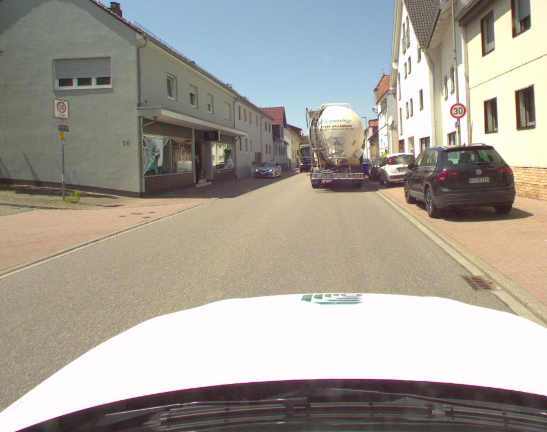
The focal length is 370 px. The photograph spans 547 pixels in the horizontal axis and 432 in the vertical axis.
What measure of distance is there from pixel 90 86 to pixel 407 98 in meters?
19.6

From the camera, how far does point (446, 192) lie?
747 centimetres

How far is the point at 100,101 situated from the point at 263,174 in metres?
17.3

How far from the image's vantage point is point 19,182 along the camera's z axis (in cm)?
1707

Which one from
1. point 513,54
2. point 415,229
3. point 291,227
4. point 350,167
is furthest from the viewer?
point 350,167

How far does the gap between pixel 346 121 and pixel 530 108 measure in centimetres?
720

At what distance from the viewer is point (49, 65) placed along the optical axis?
1613 cm

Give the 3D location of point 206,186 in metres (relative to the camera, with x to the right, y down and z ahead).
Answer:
(-3.80, -1.86, 23.28)

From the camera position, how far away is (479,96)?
1190 cm

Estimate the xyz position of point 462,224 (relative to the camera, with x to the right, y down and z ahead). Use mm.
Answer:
(3824, 196, 7177)

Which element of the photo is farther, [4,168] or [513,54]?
[4,168]

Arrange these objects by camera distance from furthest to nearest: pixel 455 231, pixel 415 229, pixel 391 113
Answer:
pixel 391 113 > pixel 415 229 > pixel 455 231

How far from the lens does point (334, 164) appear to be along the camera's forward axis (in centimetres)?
1566

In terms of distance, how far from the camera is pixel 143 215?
11530mm

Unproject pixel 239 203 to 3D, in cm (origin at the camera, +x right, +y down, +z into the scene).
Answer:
(-110, -48, 1369)

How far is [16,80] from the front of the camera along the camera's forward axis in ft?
54.0

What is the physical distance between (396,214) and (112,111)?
12.5 metres

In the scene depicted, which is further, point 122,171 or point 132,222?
point 122,171

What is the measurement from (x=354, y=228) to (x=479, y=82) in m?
8.48

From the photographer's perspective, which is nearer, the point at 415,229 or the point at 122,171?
the point at 415,229

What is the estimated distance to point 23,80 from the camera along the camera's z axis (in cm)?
1641

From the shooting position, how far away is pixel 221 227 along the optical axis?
29.0 feet

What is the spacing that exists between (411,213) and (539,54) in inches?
208
